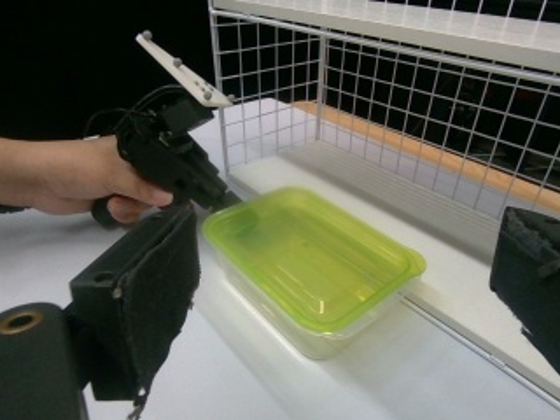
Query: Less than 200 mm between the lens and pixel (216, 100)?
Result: no
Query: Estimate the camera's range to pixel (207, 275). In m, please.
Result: Estimated at 0.333 m.
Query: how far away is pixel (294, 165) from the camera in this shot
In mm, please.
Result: The depth is 478 mm.
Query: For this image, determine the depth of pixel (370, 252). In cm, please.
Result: Depth: 29.6 cm.
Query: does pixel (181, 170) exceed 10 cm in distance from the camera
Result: yes
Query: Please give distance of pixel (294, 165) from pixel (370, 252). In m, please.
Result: 0.209 m or so.
